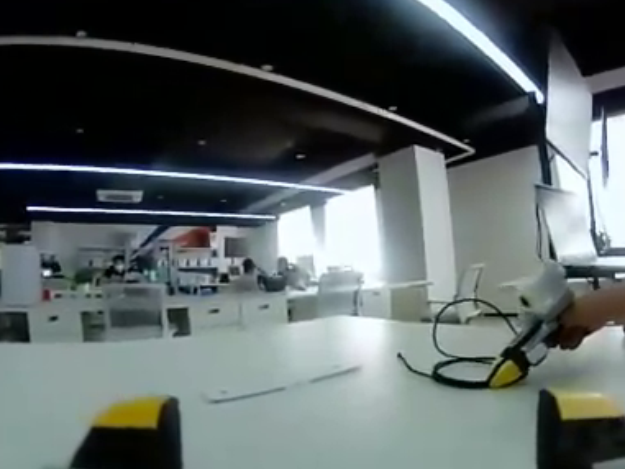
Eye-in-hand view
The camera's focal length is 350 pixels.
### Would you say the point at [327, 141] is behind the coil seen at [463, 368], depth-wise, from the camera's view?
yes

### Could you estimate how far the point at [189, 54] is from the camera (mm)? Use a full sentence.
Seen from the camera, the point at [189, 54] lies at a depth of 2448 millimeters.

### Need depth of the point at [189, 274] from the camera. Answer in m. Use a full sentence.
The camera sees the point at [189, 274] at a depth of 5.994 meters.

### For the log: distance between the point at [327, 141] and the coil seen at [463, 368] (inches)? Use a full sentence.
As the crow flies, the point at [327, 141] to the coil seen at [463, 368] is 179.9 inches.

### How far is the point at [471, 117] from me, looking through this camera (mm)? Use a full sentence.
Seen from the camera, the point at [471, 117] lies at a depth of 4047 millimeters.

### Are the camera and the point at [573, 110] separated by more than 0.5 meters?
yes

